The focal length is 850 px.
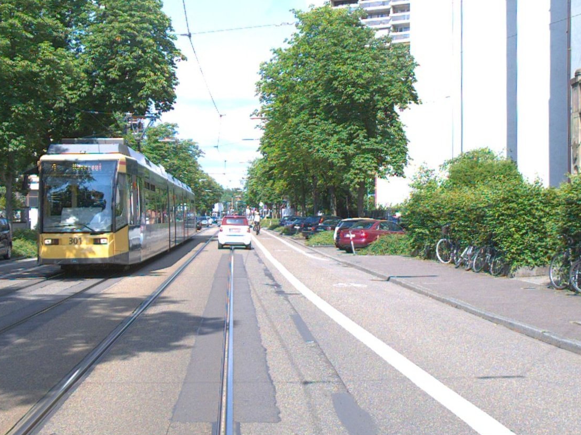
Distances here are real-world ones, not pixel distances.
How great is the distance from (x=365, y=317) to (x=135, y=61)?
3783cm

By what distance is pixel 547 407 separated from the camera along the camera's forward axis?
702cm

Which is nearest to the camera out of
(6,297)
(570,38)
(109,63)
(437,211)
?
(6,297)

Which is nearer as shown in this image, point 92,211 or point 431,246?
point 92,211

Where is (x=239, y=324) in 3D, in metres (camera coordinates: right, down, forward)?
(-0.73, 1.48, 12.25)

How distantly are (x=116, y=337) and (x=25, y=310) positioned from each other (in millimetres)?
4102

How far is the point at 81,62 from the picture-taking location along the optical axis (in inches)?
1627

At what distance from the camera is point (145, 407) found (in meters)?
6.85

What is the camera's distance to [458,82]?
5242 cm

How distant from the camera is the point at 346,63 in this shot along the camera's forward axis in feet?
146

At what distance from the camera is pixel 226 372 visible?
333 inches

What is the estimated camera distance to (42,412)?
6.65 metres

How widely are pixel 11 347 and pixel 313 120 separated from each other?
39.7 metres

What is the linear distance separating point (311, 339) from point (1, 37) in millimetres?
27352

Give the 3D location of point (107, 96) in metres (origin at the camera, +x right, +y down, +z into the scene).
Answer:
(-9.36, -5.89, 42.91)

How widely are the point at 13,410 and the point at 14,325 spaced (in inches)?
224

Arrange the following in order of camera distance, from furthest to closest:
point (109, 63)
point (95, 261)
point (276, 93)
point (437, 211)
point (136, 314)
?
point (276, 93) > point (109, 63) > point (437, 211) > point (95, 261) > point (136, 314)

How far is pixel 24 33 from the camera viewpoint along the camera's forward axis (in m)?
33.7

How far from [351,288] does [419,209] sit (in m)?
11.0

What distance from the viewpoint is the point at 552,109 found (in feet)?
125

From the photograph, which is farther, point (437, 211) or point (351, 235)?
point (351, 235)

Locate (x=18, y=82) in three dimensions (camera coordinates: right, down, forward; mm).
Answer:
(-12172, -5762, 37434)

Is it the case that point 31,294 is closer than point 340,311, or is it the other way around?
point 340,311
